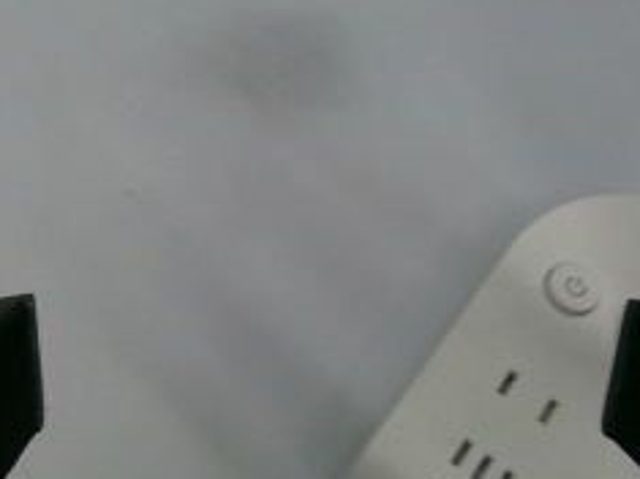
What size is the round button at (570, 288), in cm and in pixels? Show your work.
Physical size ≈ 1.6 cm
Edges: (546, 288), (600, 288)
Size in the image = 600 − 546 = 54 px
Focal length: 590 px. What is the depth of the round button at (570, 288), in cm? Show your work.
Depth = focal length × physical size / size in the image = 590 × 1.6 / 54 = 17.5 cm
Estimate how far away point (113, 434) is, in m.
0.189
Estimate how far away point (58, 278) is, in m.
0.210
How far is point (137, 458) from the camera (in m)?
0.186
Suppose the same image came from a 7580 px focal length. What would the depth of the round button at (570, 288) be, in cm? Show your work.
Depth = focal length × physical size / size in the image = 7580 × 1.6 / 54 = 224.6 cm
